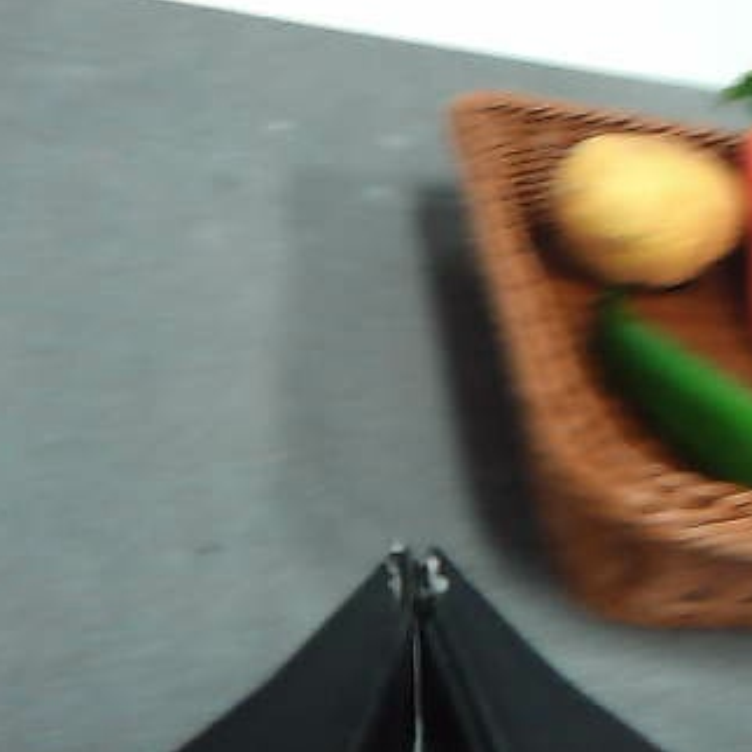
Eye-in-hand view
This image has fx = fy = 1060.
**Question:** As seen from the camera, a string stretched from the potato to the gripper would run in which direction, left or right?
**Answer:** Left

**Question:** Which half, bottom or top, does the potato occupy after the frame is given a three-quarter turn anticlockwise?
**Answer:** Bottom

